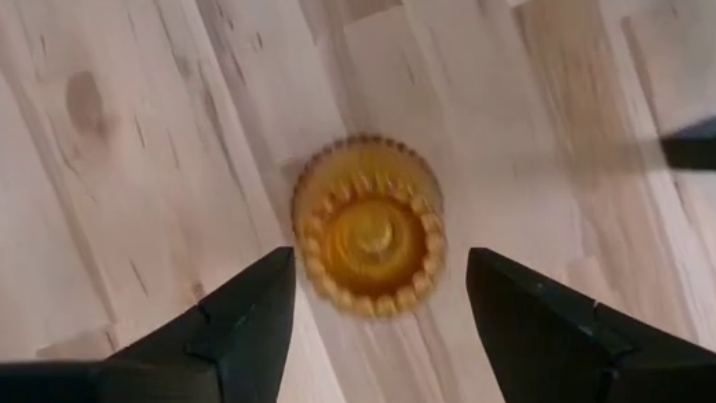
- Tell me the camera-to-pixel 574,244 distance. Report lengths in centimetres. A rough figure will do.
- 20 cm
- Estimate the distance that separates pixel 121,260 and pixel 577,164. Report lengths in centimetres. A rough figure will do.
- 21 cm
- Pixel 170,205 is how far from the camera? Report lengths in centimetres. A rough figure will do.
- 20 cm
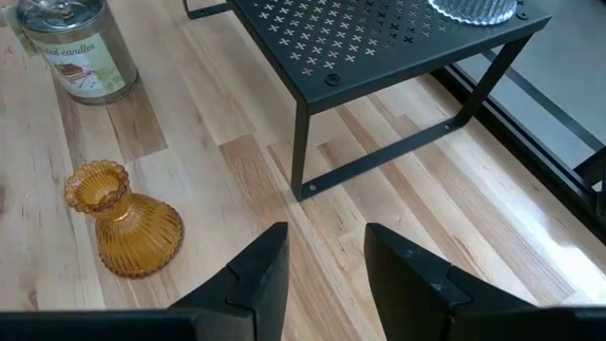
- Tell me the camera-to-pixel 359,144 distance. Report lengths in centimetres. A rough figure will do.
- 35 cm
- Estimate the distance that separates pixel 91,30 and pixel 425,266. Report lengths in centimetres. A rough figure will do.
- 35 cm
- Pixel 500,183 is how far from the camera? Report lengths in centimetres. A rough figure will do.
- 34 cm
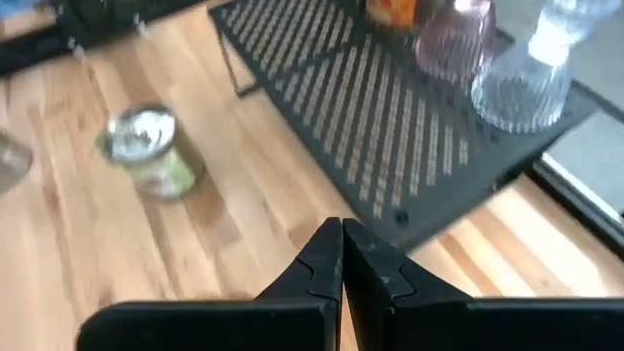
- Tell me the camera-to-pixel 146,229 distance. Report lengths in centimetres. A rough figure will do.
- 37 cm
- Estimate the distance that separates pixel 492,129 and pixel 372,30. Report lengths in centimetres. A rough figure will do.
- 15 cm
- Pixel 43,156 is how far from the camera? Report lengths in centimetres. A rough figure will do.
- 43 cm
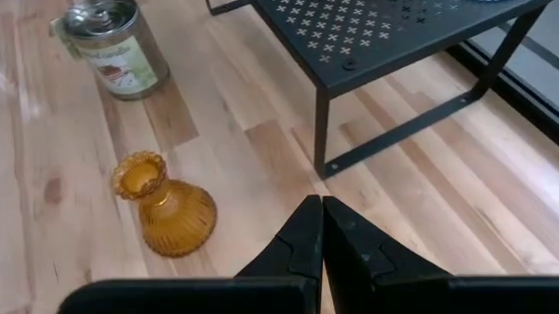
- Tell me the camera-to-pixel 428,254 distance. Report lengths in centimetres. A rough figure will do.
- 27 cm
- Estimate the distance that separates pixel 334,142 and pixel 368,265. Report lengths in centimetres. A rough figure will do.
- 28 cm
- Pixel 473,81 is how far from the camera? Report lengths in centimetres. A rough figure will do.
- 36 cm
